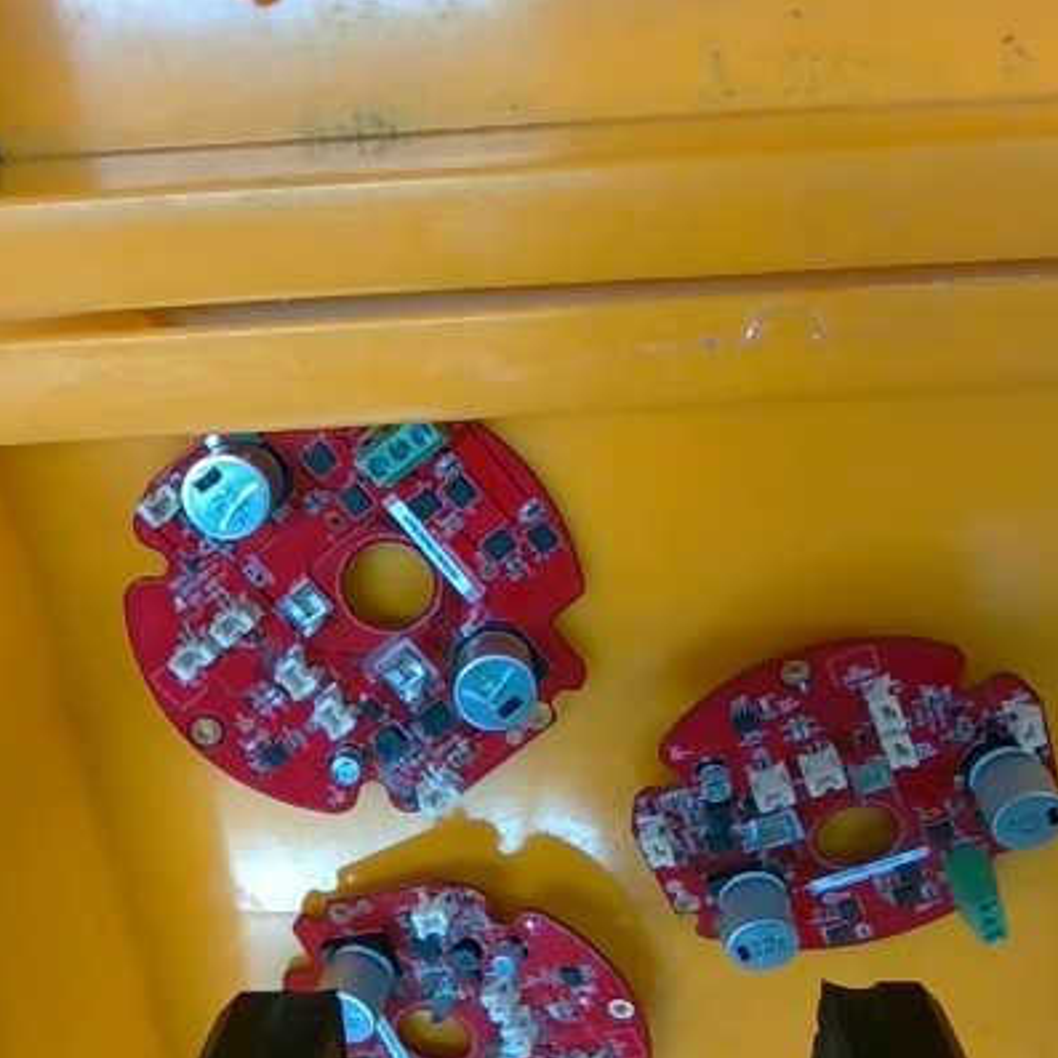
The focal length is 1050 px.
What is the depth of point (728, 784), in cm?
22.5
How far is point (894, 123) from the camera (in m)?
0.185
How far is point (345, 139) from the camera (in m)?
0.190
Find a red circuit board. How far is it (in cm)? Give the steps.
Position in the image: (494, 536)
Opposite edges: (129, 628), (558, 615)
Size in the image = √((558 − 129)² + (628 − 615)²) = 429 px
Actual size ≈ 8.8 cm
Depth = focal length × actual size / size in the image = 1050 × 8.8 / 429 = 21.5 cm
